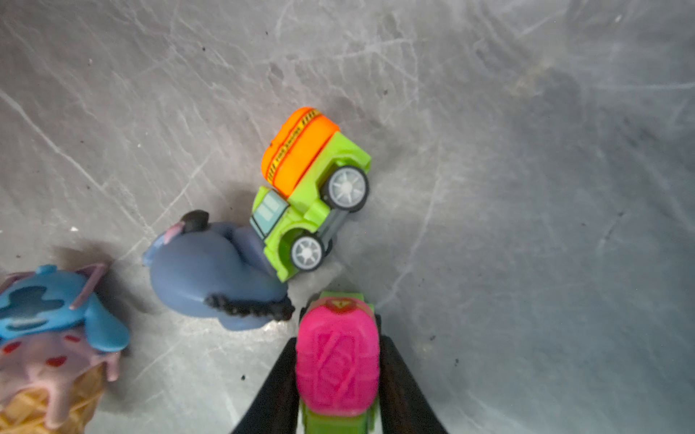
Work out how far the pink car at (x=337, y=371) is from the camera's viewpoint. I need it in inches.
Estimated at 2.8 inches.
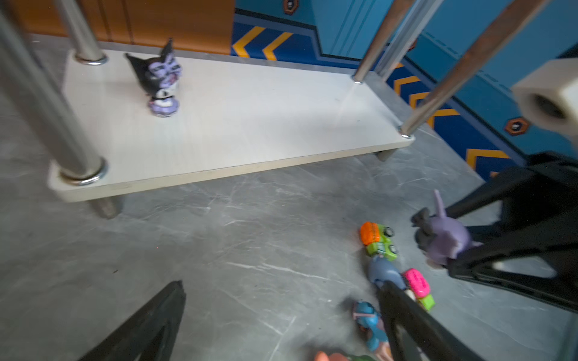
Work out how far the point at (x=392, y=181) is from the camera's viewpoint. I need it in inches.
Estimated at 15.8 inches.
